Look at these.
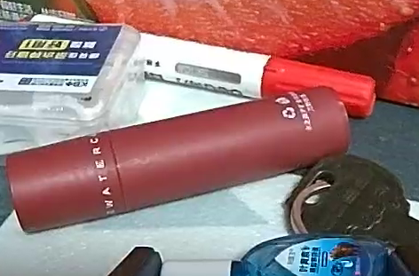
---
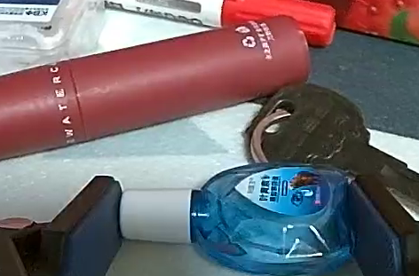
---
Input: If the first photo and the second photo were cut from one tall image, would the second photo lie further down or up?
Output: down
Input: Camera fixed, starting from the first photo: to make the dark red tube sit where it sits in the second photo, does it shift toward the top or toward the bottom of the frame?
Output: toward the top
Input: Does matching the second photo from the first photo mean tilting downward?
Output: yes
